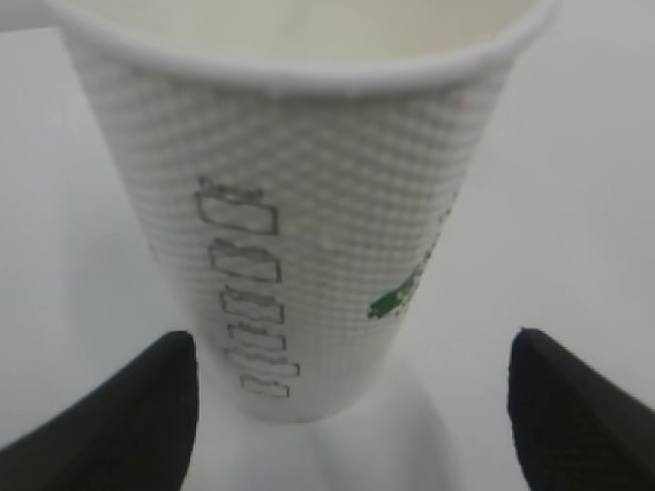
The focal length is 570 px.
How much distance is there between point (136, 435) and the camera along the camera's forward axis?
0.09 metres

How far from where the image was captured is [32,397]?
0.496 feet

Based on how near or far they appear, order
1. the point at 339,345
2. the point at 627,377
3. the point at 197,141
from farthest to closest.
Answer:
the point at 627,377
the point at 339,345
the point at 197,141

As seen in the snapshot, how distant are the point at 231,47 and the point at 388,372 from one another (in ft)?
0.31

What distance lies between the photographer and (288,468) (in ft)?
0.47

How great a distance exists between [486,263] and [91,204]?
0.447ft

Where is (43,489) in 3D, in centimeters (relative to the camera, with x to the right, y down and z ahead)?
(-3.2, 2.8, 6.7)

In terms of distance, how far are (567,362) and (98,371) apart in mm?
120

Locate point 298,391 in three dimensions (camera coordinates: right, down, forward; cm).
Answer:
(-0.7, 3.3, 13.1)

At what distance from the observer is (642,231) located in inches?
8.02

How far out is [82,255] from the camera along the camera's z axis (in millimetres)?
183

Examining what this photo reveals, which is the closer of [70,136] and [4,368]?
[4,368]

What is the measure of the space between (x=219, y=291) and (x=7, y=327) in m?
0.10

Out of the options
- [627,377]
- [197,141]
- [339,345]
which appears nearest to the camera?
[197,141]

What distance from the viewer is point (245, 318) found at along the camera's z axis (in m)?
0.10

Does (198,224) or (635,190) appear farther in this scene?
(635,190)

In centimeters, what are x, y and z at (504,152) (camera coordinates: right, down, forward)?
(7.3, -3.8, 23.0)

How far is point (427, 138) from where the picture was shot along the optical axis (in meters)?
0.07

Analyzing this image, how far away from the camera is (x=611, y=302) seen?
181 millimetres

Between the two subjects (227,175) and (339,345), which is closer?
(227,175)

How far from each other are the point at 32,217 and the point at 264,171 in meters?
0.15

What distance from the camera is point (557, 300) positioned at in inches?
7.12
